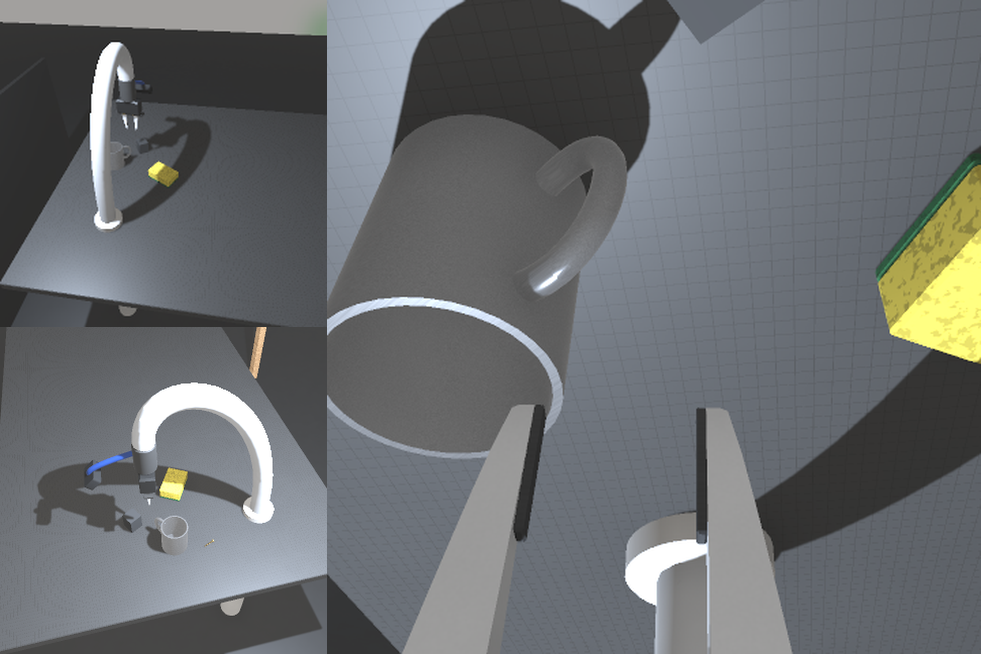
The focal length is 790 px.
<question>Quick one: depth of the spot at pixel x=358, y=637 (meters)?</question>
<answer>approx. 2.390 m</answer>
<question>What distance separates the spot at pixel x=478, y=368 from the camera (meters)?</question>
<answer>approx. 0.286 m</answer>
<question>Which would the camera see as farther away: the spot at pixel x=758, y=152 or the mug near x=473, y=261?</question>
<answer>the spot at pixel x=758, y=152</answer>
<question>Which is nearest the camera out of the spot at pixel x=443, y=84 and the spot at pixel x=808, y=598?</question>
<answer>the spot at pixel x=443, y=84</answer>
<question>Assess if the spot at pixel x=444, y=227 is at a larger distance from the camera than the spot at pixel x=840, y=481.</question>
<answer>no</answer>
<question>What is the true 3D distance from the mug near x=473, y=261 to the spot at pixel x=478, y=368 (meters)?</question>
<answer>approx. 0.071 m</answer>
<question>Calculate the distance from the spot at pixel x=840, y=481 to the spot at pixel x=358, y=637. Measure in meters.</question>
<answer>approx. 2.340 m</answer>
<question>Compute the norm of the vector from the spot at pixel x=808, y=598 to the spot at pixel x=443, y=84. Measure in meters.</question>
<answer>approx. 0.414 m</answer>
